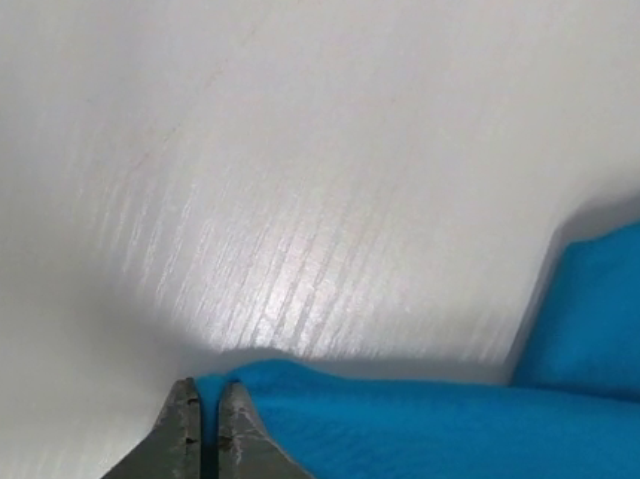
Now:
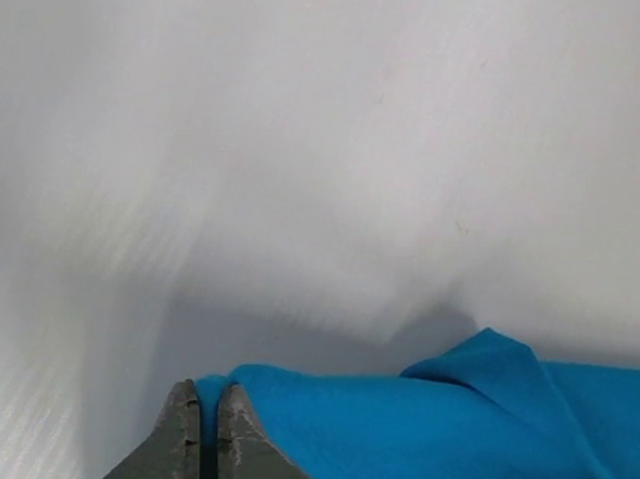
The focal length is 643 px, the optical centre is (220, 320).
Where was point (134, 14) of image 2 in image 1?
out of view
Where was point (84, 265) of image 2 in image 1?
out of view
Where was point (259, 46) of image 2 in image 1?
out of view
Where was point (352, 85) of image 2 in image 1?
out of view
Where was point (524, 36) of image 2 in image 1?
out of view
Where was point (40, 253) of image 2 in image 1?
out of view
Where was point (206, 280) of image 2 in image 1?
[17, 71]
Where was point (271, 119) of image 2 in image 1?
out of view
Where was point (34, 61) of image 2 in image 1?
out of view
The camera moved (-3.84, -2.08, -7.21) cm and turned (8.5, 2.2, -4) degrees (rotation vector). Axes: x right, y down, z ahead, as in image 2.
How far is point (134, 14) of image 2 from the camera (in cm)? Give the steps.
Match in image 1: out of view, so can't triangulate
Depth by eye ≈ 18.8 cm
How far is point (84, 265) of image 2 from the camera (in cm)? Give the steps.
Match in image 1: out of view, so can't triangulate
Depth by eye ≈ 19.4 cm
